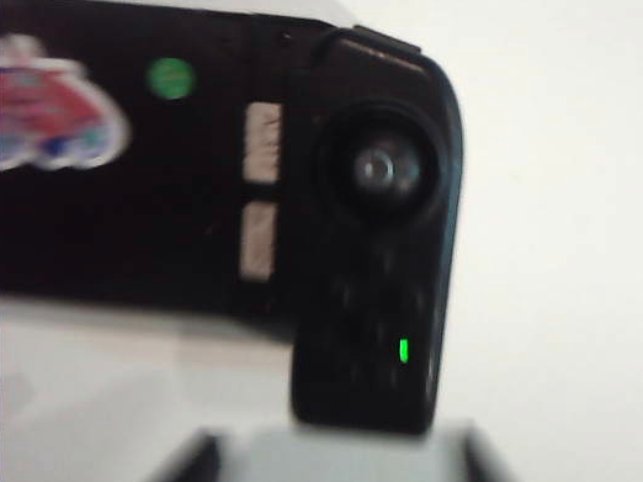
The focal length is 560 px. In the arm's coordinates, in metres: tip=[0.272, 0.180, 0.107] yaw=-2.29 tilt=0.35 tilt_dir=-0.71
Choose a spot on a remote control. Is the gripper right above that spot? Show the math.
Remote control: pixel (243, 165)
Spot straight below the gripper: (362, 355)
Offset right in the picture ~ -0.030 m
Offset up in the picture ~ 0.044 m
Picture right, in the arm's axes = (cos(yaw), sin(yaw)) = (cos(-2.29), sin(-2.29)) = (-0.659, -0.752)
Picture up, in the arm's axes = (-sin(yaw), cos(yaw)) = (0.752, -0.659)
Move = offset right * picture right + offset up * picture up = -0.030 * (-0.659, -0.752) + 0.044 * (0.752, -0.659) = (0.053, -0.006) m
Goal = tip + move = (0.272, 0.180) + (0.053, -0.006) = (0.325, 0.174) m
Length of the move = sqrt(0.053**2 + (-0.006)**2) = 0.053 m
Lined up (within 0.02 m)? 0.053 >= 0.02, so no
